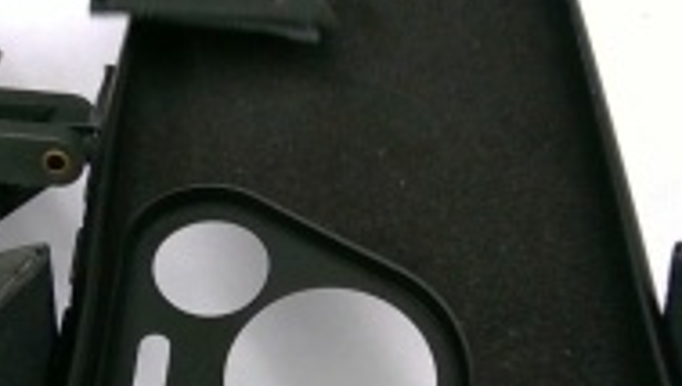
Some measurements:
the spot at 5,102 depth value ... 5.6 inches
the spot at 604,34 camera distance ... 9.5 inches
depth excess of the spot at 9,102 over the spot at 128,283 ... 1.2 inches
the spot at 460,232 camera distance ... 4.5 inches
